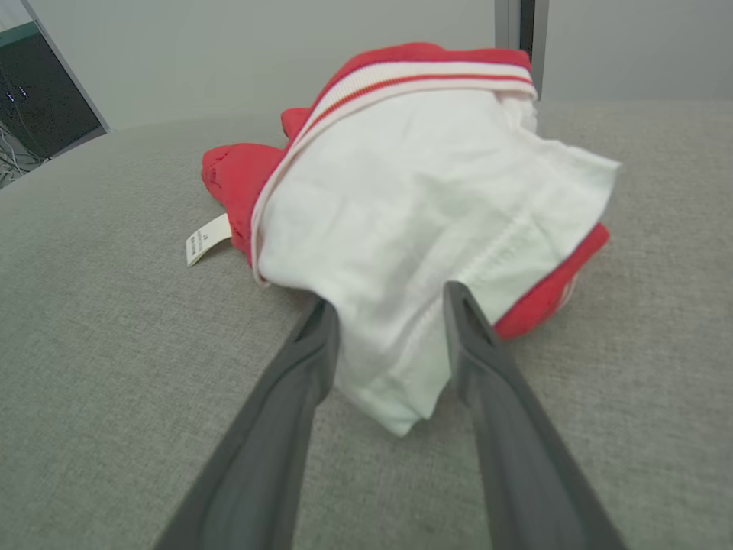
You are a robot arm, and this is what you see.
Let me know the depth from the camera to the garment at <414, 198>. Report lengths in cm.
11 centimeters
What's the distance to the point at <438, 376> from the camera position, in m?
0.10 meters
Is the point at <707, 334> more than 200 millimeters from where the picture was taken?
no
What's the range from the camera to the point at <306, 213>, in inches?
5 inches
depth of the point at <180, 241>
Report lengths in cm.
24 centimeters
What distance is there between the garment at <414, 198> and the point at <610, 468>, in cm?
10 centimeters
